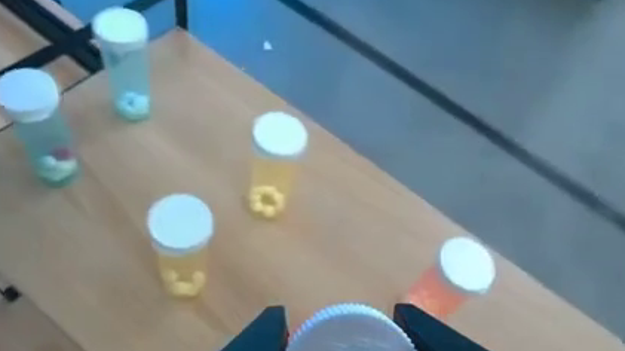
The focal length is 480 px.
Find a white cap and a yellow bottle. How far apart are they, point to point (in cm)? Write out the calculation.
White cap: pixel (178, 213), depth ~ 20.1 cm
Yellow bottle: pixel (281, 137), depth ~ 23.0 cm
Gap in the image plane ~ 5.6 cm
Depth gap = 23.0 - 20.1 = 2.9 cm
Total distance = sqrt(gap in the image plane**2 + depth gap**2) = sqrt(5.6**2 + 2.9**2) = 6.3 cm
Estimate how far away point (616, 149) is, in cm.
193.0
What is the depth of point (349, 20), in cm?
203.4
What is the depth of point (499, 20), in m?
2.22
